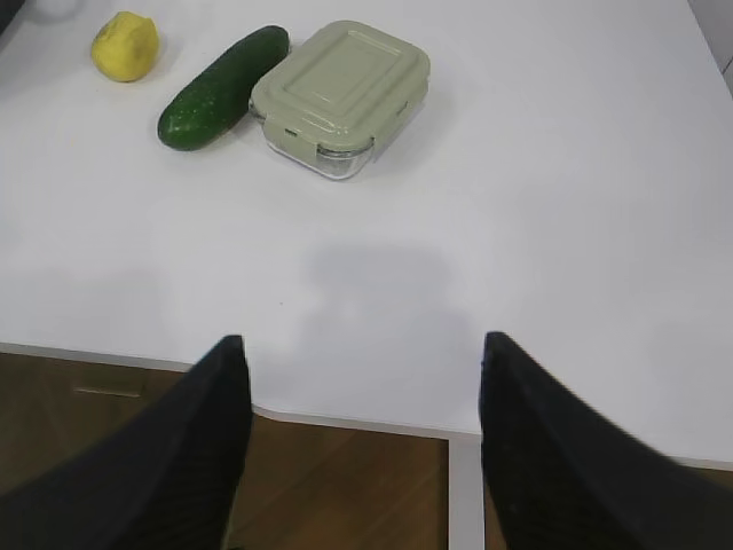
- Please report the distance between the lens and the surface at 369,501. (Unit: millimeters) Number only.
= 1060
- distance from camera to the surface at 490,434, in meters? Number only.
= 0.11
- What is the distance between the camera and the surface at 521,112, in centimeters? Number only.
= 51
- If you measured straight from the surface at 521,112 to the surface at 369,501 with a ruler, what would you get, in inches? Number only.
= 32
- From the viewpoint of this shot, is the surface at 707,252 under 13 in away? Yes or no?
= no
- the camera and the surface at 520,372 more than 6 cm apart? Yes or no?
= yes
